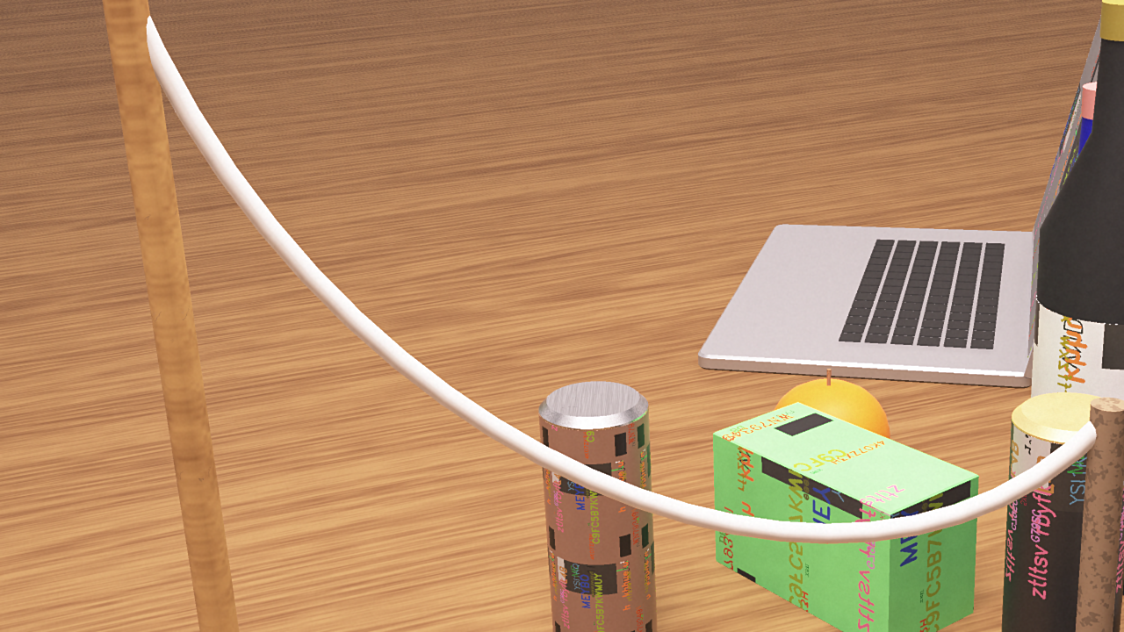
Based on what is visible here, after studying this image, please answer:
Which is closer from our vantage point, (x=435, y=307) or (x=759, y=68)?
(x=435, y=307)

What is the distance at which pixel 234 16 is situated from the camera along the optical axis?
3.158 metres

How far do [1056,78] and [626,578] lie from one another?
1.549 m

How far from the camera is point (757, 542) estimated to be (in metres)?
0.803

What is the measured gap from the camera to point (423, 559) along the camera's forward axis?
0.861 metres

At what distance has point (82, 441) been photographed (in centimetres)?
105.2

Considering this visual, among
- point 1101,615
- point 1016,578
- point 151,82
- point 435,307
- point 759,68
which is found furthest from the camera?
point 759,68

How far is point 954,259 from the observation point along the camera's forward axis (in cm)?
128.8

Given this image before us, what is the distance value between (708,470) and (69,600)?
389 millimetres

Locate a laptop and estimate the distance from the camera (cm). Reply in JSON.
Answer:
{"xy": [895, 297], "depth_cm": 120.5}

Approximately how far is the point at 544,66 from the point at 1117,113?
5.596 feet

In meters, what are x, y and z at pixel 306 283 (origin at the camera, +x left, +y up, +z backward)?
(0.089, 0.011, -0.525)

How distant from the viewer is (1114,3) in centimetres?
71.4

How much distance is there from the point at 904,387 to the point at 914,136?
78.9 cm

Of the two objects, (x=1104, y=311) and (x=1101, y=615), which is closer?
(x=1101, y=615)

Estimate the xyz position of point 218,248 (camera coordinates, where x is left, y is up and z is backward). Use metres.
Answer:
(0.341, 0.067, -1.493)

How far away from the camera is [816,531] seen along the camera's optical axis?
0.560 m

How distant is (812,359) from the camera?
1.089m
